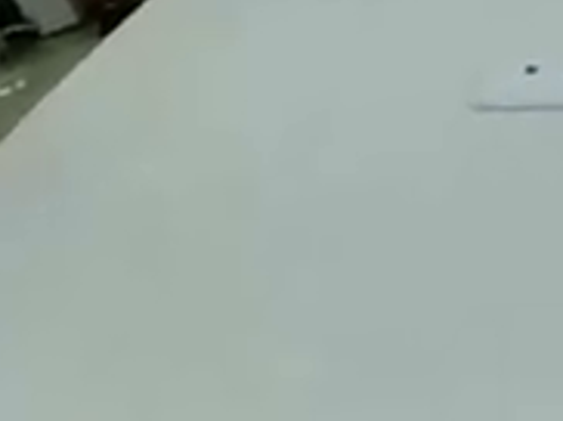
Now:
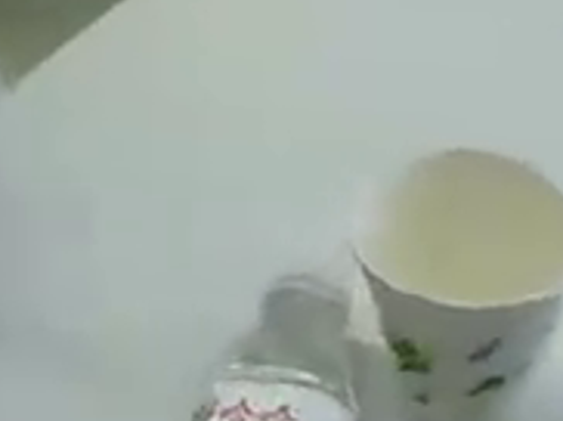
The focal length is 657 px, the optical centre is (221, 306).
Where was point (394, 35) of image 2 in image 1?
[222, 171]
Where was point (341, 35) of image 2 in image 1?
[168, 182]
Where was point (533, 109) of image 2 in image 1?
[368, 252]
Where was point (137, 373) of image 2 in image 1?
out of view
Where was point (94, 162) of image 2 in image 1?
out of view
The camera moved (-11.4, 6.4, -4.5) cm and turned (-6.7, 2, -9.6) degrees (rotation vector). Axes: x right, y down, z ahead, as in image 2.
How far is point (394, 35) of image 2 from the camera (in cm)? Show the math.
Same point in image 1: (222, 171)
Lens distortion: too large to triangulate
Depth by eye ≈ 41.0 cm
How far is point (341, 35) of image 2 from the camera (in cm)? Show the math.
Same point in image 1: (168, 182)
Lens distortion: too large to triangulate
Depth by eye ≈ 42.8 cm
